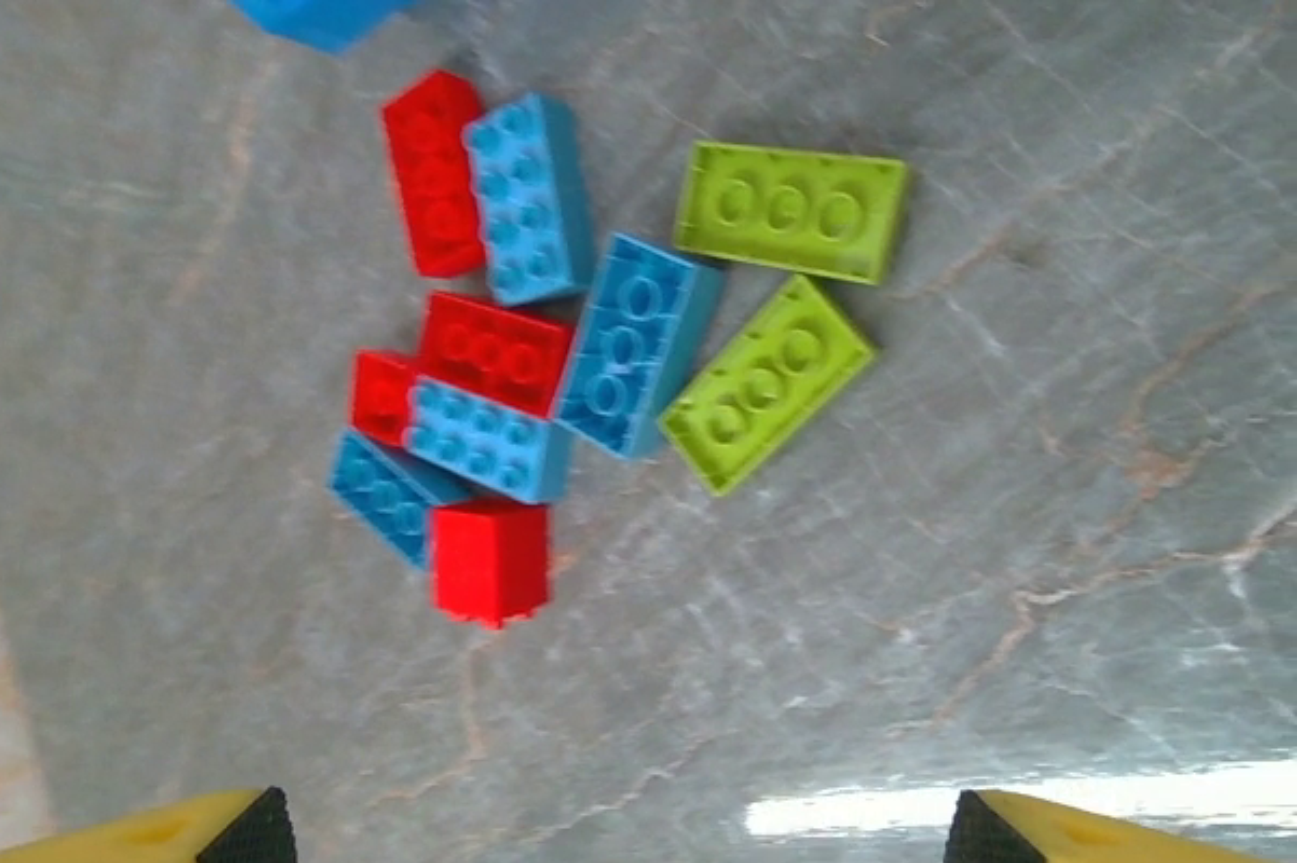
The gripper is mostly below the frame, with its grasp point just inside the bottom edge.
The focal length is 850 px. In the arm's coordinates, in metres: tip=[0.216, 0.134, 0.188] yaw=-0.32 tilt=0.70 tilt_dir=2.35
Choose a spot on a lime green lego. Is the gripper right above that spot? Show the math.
Lime green lego: at (801, 350)
Spot straight below the gripper: (1000, 560)
Offset right in the picture ≈ -0.056 m
Offset up in the picture ≈ 0.056 m
Picture right, in the arm's axes = (cos(yaw), sin(yaw)) = (cos(-0.32), sin(-0.32)) = (0.949, -0.315)
Picture up, in the arm's axes = (-sin(yaw), cos(yaw)) = (0.315, 0.949)
Move = offset right × picture right + offset up × picture up = -0.056 × (0.949, -0.315) + 0.056 × (0.315, 0.949) = (-0.036, 0.071) m
Goal = tip + move = (0.216, 0.134) + (-0.036, 0.071) = (0.180, 0.205) m
Length of the move = √((-0.036)² + 0.071²) = 0.080 m
Lined up (within 0.02 m)? 0.080 ≥ 0.02, so no
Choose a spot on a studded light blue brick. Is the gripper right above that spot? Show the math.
Studded light blue brick: at (523, 145)
Spot straight below the gripper: (1000, 560)
Offset right in the picture ≈ -0.150 m
Offset up in the picture ≈ 0.125 m
Picture right, in the arm's axes = (cos(yaw), sin(yaw)) = (cos(-0.32), sin(-0.32)) = (0.949, -0.315)
Picture up, in the arm's axes = (-sin(yaw), cos(yaw)) = (0.315, 0.949)
Move = offset right × picture right + offset up × picture up = -0.150 × (0.949, -0.315) + 0.125 × (0.315, 0.949) = (-0.103, 0.166) m
Goal = tip + move = (0.216, 0.134) + (-0.103, 0.166) = (0.113, 0.300) m
Length of the move = √((-0.103)² + 0.166²) = 0.195 m
Lined up (within 0.02 m)? 0.195 ≥ 0.02, so no
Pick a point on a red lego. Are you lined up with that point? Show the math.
Red lego: at (426, 119)
Spot straight below the gripper: (1000, 560)
Offset right in the picture ≈ -0.193 m
Offset up in the picture ≈ 0.140 m
Picture right, in the arm's axes = (cos(yaw), sin(yaw)) = (cos(-0.32), sin(-0.32)) = (0.949, -0.315)
Picture up, in the arm's axes = (-sin(yaw), cos(yaw)) = (0.315, 0.949)
Move = offset right × picture right + offset up × picture up = -0.193 × (0.949, -0.315) + 0.140 × (0.315, 0.949) = (-0.139, 0.194) m
Goal = tip + move = (0.216, 0.134) + (-0.139, 0.194) = (0.077, 0.328) m
Length of the move = √((-0.139)² + 0.194²) = 0.239 m
Lined up (within 0.02 m)? 0.239 ≥ 0.02, so no
